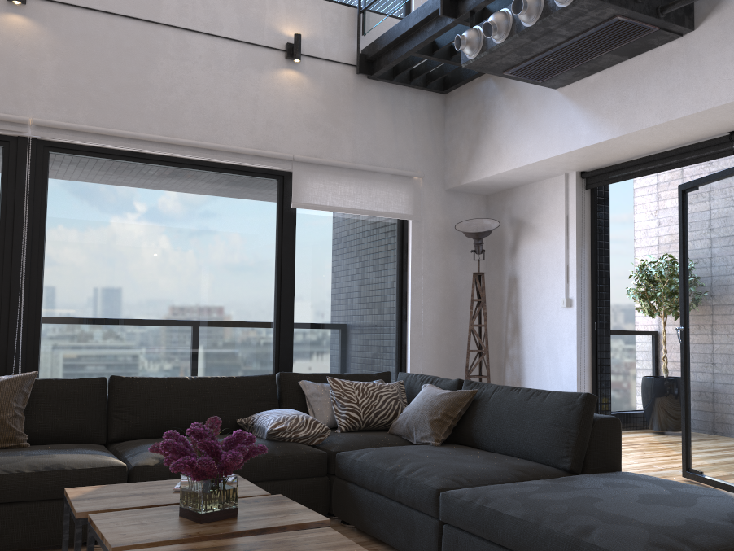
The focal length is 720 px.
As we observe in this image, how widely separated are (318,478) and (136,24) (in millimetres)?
2999

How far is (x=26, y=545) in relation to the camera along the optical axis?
9.77 ft

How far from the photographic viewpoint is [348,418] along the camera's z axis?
4.05 meters

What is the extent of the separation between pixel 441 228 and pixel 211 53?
2.06 m

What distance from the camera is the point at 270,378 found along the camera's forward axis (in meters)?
4.31

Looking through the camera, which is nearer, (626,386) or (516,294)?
(516,294)

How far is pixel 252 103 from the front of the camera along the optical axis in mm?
4855

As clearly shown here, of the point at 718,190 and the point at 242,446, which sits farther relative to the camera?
the point at 718,190

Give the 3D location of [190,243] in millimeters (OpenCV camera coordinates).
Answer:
(-1143, -205, 4682)

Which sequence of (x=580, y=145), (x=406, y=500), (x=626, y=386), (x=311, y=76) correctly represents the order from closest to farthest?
(x=406, y=500)
(x=580, y=145)
(x=311, y=76)
(x=626, y=386)

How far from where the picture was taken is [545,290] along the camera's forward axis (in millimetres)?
5034

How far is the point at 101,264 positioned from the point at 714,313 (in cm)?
393

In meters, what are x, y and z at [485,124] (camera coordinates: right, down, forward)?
(0.84, -1.07, 5.10)

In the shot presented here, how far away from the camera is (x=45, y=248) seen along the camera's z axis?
4.28m

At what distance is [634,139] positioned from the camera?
4.04 metres

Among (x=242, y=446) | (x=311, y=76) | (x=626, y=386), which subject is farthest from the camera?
(x=626, y=386)

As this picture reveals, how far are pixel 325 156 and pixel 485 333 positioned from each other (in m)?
1.71

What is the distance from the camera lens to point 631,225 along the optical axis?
136 ft

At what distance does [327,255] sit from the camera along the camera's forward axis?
16.8 ft

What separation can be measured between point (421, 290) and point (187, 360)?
1775 mm

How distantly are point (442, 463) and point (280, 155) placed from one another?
101 inches

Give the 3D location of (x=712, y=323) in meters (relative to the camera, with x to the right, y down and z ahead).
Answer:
(2.28, 0.32, 4.73)

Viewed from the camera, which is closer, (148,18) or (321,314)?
(148,18)
